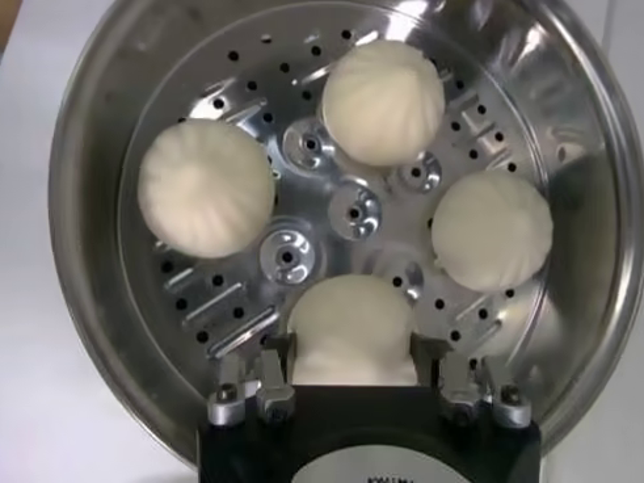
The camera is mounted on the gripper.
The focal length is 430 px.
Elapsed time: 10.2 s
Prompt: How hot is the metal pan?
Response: Can't tell from the photo.

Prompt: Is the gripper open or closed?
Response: The gripper is open, with its jaws on either side of a bun.

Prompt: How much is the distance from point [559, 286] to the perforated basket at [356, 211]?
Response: 13.6 centimeters.

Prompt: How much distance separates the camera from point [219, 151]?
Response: 22.3 centimeters.

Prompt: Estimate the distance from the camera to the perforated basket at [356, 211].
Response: 27.6 centimeters.

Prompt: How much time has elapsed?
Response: 10.2 s

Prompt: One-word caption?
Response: Buns

